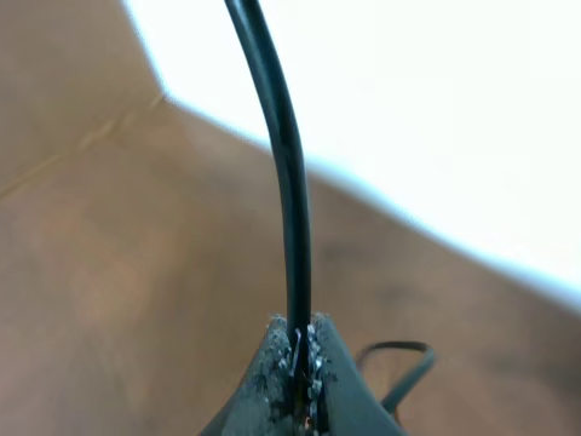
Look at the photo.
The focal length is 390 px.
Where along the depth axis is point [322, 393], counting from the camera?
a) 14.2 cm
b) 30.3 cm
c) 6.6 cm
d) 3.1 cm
c
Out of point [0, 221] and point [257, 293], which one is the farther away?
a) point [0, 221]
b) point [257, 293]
a
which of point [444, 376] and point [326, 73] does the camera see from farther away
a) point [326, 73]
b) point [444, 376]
a
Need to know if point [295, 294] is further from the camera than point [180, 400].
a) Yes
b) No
b
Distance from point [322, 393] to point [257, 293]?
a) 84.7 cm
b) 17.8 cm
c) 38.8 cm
c
